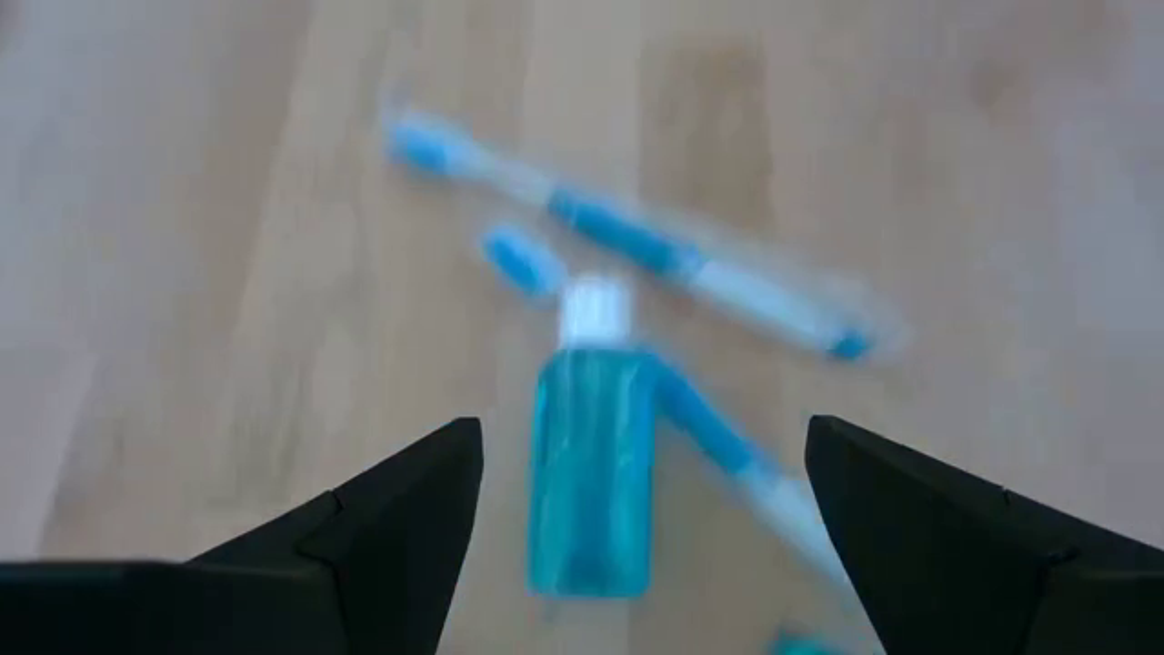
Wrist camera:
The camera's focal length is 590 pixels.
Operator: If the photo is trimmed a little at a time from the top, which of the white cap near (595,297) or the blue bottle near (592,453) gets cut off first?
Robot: The white cap
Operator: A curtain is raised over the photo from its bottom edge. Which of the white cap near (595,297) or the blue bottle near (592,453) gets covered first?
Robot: The blue bottle
